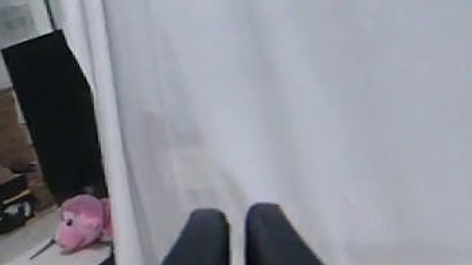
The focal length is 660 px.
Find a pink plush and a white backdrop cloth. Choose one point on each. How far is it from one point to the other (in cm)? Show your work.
Pink plush: pixel (86, 221), depth ≈ 173.6 cm
White backdrop cloth: pixel (355, 15), depth ≈ 88.4 cm
Difference across the image ≈ 67.2 cm
Depth difference = 173.6 - 88.4 = 85.2 cm
Distance = √(difference across the image² + depth difference²) = √(67.2² + 85.2²) = 108.5 cm
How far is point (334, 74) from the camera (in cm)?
92.3
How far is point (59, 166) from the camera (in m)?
2.003
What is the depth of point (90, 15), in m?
1.108
